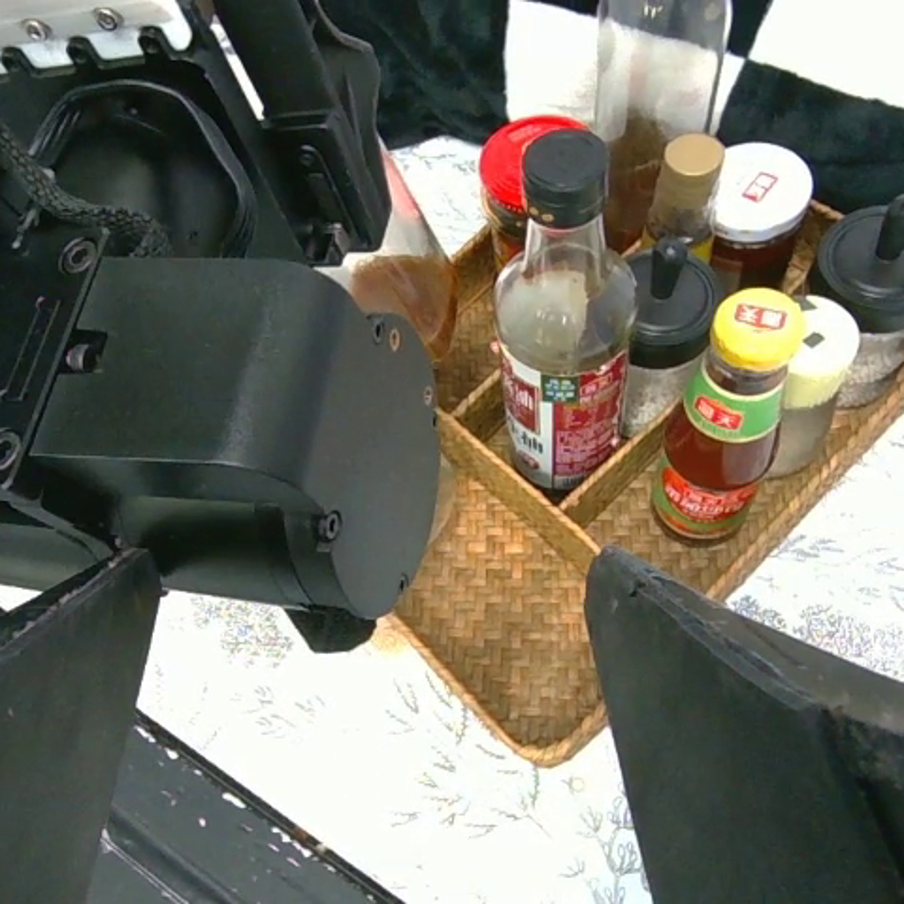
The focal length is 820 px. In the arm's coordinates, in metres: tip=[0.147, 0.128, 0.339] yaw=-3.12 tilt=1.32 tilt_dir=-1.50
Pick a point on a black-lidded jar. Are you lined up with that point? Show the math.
Black-lidded jar: at (884, 274)
Where the gripper would land if lowered vertically: (366, 561)
Error right in the image ≈ 0.210 m
Error up in the image ≈ 0.205 m
Image right, in the arm's axes = (cos(yaw), sin(yaw)) = (cos(-3.12), sin(-3.12)) = (-1.000, -0.022)
Image up, in the arm's axes = (-sin(yaw), cos(yaw)) = (0.022, -1.000)
Move = error right · image right + error up · image up = 0.210 · (-1.000, -0.022) + 0.205 · (0.022, -1.000) = (-0.205, -0.210) m
New position = tip + move = (0.147, 0.128) + (-0.205, -0.210) = (-0.058, -0.082) m
Distance to move = √((-0.205)² + (-0.210)²) = 0.293 m
Lined up (within 0.02 m)? 0.293 ≥ 0.02, so no
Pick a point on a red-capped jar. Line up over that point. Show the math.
Red-capped jar: at (503, 164)
Where the gripper would land if lowered vertically: (366, 561)
Error right in the image ≈ 0.032 m
Error up in the image ≈ 0.286 m
Image right, in the arm's axes = (cos(yaw), sin(yaw)) = (cos(-3.12), sin(-3.12)) = (-1.000, -0.022)
Image up, in the arm's axes = (-sin(yaw), cos(yaw)) = (0.022, -1.000)
Move = error right · image right + error up · image up = 0.032 · (-1.000, -0.022) + 0.286 · (0.022, -1.000) = (-0.026, -0.287) m
New position = tip + move = (0.147, 0.128) + (-0.026, -0.287) = (0.121, -0.159) m
Distance to move = √((-0.026)² + (-0.287)²) = 0.288 m
Already lined up (within 0.02 m)? 0.288 ≥ 0.02, so no
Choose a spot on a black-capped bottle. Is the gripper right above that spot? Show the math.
Black-capped bottle: at (562, 321)
Where the gripper would land if lowered vertically: (366, 561)
Error right in the image ≈ 0.050 m
Error up in the image ≈ 0.154 m
Image right, in the arm's axes = (cos(yaw), sin(yaw)) = (cos(-3.12), sin(-3.12)) = (-1.000, -0.022)
Image up, in the arm's axes = (-sin(yaw), cos(yaw)) = (0.022, -1.000)
Move = error right · image right + error up · image up = 0.050 · (-1.000, -0.022) + 0.154 · (0.022, -1.000) = (-0.047, -0.155) m
New position = tip + move = (0.147, 0.128) + (-0.047, -0.155) = (0.100, -0.027) m
Distance to move = √((-0.047)² + (-0.155)²) = 0.162 m
Lined up (within 0.02 m)? 0.162 ≥ 0.02, so no
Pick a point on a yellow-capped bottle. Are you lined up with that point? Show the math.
Yellow-capped bottle: at (727, 398)
Where the gripper would land if lowered vertically: (366, 561)
Error right in the image ≈ 0.115 m
Error up in the image ≈ 0.122 m
Image right, in the arm's axes = (cos(yaw), sin(yaw)) = (cos(-3.12), sin(-3.12)) = (-1.000, -0.022)
Image up, in the arm's axes = (-sin(yaw), cos(yaw)) = (0.022, -1.000)
Move = error right · image right + error up · image up = 0.115 · (-1.000, -0.022) + 0.122 · (0.022, -1.000) = (-0.112, -0.125) m
New position = tip + move = (0.147, 0.128) + (-0.112, -0.125) = (0.035, 0.003) m
Distance to move = √((-0.112)² + (-0.125)²) = 0.168 m
Lined up (within 0.02 m)? 0.168 ≥ 0.02, so no
